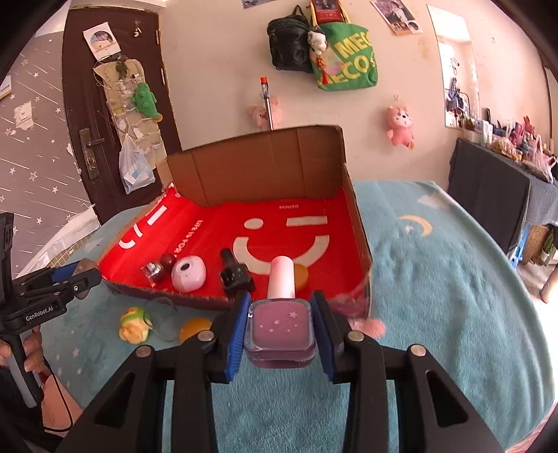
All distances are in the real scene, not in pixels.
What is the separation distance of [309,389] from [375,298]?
0.369 ft

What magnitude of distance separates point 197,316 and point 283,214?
220 millimetres

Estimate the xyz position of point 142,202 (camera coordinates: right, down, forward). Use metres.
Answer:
(-0.783, -0.227, 1.025)

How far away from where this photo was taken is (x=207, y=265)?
280 millimetres

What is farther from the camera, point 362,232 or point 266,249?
point 266,249

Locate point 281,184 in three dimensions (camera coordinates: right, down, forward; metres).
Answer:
(0.004, -0.106, 0.386)

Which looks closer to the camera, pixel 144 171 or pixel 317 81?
pixel 317 81

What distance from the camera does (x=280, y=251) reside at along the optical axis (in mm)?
284

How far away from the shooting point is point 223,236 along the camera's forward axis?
1.086ft

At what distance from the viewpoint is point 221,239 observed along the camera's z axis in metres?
0.327

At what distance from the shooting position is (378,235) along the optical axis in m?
0.283

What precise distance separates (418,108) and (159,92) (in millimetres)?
1593

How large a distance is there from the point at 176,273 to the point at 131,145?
102.3cm

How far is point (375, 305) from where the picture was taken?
0.190 metres

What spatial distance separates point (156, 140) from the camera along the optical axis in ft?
3.348

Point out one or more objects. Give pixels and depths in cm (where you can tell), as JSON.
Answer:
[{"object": "green-and-yellow toy", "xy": [134, 324], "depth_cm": 17.8}, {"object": "pink nail polish bottle", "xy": [281, 326], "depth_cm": 9.7}, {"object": "clear cup", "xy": [164, 319]}]

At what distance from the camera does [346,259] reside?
0.244 metres

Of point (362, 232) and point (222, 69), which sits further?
point (222, 69)
